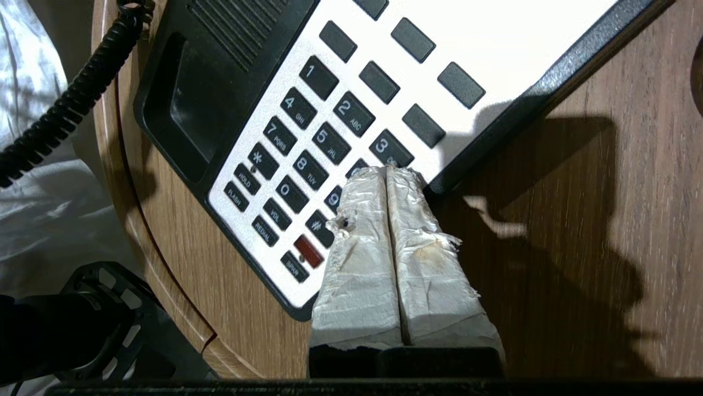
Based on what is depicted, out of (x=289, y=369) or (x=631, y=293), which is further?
(x=289, y=369)

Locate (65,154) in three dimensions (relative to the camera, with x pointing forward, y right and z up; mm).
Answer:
(395, -322, 52)

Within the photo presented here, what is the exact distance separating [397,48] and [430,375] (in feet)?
0.36

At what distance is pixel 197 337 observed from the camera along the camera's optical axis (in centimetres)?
23.4

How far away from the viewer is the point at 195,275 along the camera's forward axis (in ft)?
0.78

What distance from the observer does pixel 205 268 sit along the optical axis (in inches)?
9.22

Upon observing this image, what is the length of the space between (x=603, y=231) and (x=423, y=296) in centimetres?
11.2

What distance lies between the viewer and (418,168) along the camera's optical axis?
135 mm

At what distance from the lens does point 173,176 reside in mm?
241

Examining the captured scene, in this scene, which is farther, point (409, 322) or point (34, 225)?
point (34, 225)

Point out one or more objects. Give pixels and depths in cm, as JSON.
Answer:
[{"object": "keys", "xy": [311, 171], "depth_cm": 15.8}]

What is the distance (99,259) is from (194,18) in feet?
1.47

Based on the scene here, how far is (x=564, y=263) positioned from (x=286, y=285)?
13.0cm

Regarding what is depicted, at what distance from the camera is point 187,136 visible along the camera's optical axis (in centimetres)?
20.8

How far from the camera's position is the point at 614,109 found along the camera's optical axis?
135 millimetres

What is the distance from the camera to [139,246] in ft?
0.86

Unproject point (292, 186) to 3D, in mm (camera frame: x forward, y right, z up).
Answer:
(165, -28, 6)

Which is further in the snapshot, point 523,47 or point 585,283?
point 585,283
